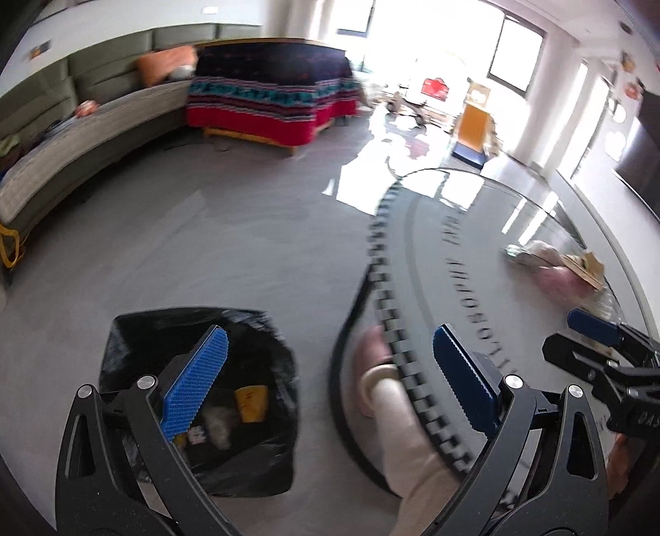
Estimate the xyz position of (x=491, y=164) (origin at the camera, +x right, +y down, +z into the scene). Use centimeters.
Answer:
(171.8, -106.8, 221.1)

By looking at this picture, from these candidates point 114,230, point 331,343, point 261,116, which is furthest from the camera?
point 261,116

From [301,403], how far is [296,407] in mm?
256

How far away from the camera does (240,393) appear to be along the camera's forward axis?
48.7 cm

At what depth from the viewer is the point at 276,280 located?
30.94 inches

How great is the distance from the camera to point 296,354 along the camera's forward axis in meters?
0.635

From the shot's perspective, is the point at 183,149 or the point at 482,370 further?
the point at 183,149

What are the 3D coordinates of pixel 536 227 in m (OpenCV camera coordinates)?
(0.505, -0.088, 0.477)

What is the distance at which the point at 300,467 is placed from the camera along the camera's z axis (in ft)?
1.427

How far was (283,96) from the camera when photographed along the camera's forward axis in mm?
1086

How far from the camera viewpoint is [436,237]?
35.8 centimetres

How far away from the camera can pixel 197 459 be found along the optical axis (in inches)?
13.83

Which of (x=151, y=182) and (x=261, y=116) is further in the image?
(x=261, y=116)

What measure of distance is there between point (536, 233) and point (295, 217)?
2.767 ft

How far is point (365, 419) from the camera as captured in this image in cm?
53.5

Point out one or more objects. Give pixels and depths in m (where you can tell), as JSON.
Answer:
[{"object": "yellow scrap", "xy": [251, 403], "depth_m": 0.474}, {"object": "black trash bag", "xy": [165, 338], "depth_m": 0.427}, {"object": "pink slipper", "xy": [371, 346], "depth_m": 0.616}, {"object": "round glass table", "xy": [516, 215]}]

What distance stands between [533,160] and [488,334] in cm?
399.3

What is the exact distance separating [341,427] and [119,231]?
1098 millimetres
